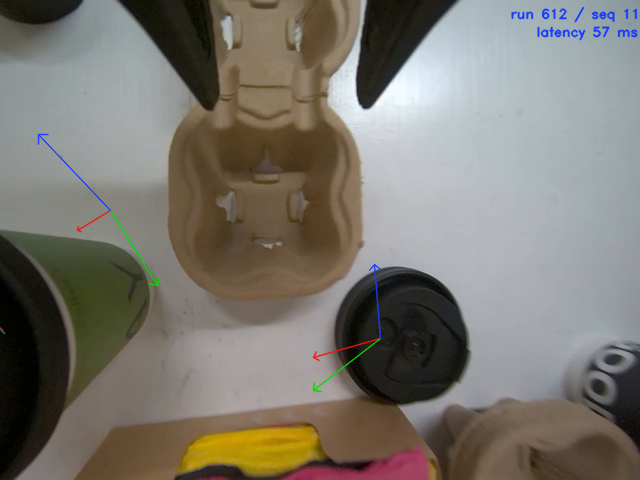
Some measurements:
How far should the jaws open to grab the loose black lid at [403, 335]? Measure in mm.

83 mm

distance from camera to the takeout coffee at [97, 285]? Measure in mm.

121 mm

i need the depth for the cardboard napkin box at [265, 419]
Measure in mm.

183 mm

